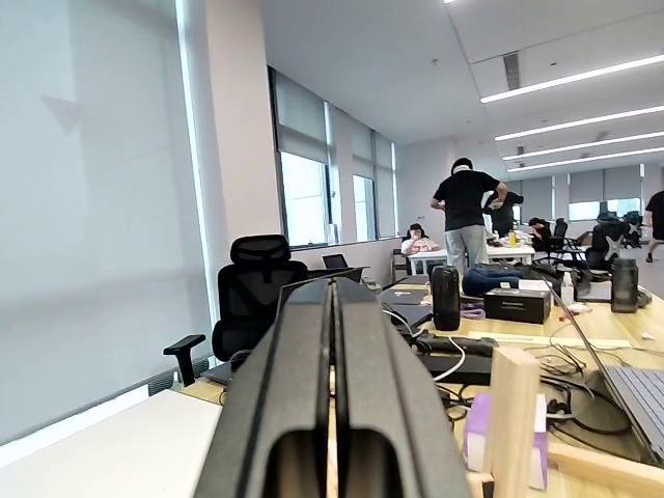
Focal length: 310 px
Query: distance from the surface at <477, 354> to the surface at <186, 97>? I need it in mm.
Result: 1943
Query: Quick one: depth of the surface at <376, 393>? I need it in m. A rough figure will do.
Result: 0.06
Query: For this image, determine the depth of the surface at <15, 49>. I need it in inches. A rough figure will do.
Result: 47
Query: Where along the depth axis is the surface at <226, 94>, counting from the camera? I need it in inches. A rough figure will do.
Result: 68
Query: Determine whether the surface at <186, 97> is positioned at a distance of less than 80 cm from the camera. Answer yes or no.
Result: No
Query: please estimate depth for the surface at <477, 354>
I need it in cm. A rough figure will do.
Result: 80
